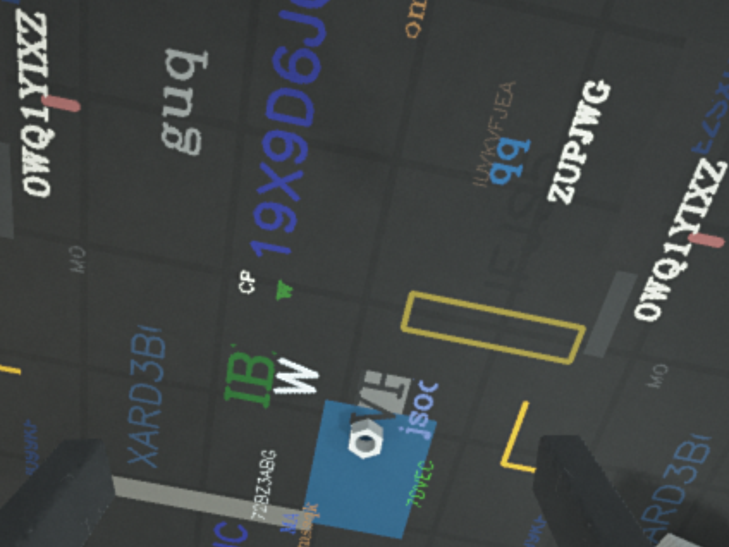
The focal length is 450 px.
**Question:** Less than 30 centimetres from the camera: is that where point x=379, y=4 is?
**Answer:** Yes.

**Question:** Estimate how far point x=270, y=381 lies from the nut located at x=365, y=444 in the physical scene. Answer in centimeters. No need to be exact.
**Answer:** 5 centimetres.

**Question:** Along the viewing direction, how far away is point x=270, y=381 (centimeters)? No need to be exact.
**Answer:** 18 centimetres.

